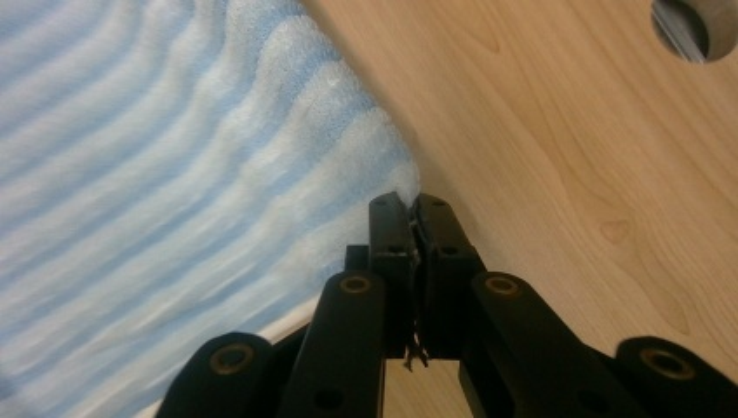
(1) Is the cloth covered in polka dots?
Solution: No, the cloth has stripes rather than polka dots.
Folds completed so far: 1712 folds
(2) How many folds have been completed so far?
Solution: 1712 folds
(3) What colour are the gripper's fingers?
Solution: The gripper's fingers are black.
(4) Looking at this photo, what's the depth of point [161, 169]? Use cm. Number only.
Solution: 16.8
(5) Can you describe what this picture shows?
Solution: A black gripper is pinching the edge of a blue and white striped cloth lying on a light wood-grain surface with a round hole in it.
